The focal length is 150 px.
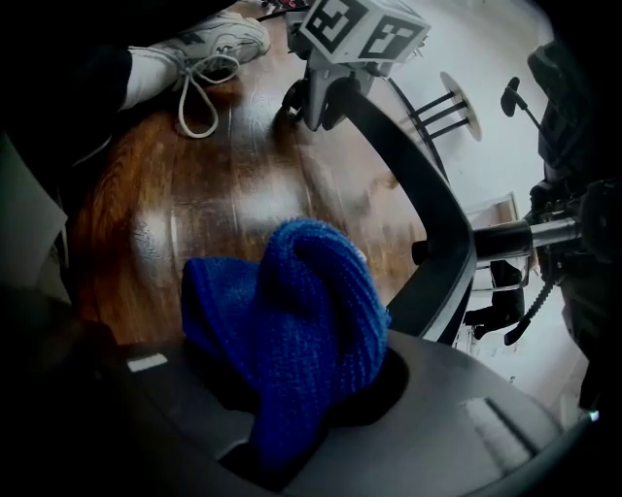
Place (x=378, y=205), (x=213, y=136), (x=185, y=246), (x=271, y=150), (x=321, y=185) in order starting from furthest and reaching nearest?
(x=378, y=205), (x=321, y=185), (x=271, y=150), (x=213, y=136), (x=185, y=246)

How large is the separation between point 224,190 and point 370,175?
31.1 centimetres

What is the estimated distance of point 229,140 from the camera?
150mm

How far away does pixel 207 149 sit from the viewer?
0.440 feet

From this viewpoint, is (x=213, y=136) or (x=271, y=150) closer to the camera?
(x=213, y=136)

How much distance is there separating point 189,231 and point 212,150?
0.328 feet

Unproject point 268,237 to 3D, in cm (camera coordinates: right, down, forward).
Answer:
(-4.7, -0.8, 16.5)

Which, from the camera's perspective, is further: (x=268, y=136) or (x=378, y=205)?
(x=378, y=205)

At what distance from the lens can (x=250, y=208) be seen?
157 mm

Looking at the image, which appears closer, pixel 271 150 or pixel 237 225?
pixel 237 225

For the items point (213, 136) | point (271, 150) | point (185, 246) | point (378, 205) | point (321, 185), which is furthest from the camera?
point (378, 205)

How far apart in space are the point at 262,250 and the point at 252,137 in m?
0.16

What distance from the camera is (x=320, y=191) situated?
21.8 cm

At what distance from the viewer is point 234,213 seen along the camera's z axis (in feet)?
0.48

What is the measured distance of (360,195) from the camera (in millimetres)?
274

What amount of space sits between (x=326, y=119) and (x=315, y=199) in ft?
0.43

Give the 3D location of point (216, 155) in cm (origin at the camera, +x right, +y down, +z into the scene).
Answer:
(-11.0, -10.4, 14.0)

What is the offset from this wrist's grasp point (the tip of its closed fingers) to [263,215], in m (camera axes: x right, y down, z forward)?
(-0.046, -0.087, 0.059)

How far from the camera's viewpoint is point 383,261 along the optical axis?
28.7 centimetres

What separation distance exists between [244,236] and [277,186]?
3.05 inches

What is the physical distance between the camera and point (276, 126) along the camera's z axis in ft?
0.63

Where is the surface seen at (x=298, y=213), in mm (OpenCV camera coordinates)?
(-14, -41, 191)

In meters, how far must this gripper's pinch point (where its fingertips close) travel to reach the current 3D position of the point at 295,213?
0.12

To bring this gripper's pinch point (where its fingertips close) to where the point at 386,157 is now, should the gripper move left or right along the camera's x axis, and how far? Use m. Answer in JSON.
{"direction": "right", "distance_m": 0.109}

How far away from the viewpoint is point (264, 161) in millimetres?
174

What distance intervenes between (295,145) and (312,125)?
4.1cm
